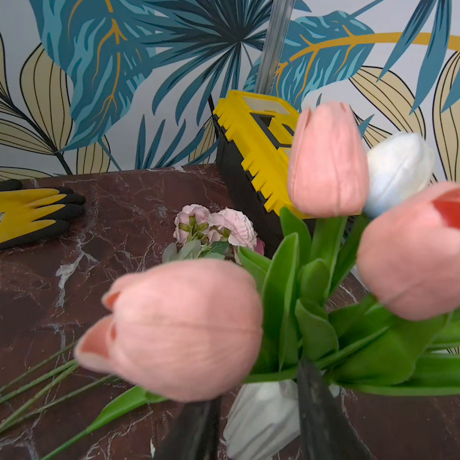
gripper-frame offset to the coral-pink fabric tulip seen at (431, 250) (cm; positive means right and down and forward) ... (+4.1, -5.4, -0.8)
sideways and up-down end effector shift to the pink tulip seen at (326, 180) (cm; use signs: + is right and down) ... (+2.5, -5.6)
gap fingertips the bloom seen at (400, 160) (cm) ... 9.0
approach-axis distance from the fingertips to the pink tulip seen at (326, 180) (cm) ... 3.4
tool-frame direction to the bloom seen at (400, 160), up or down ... up
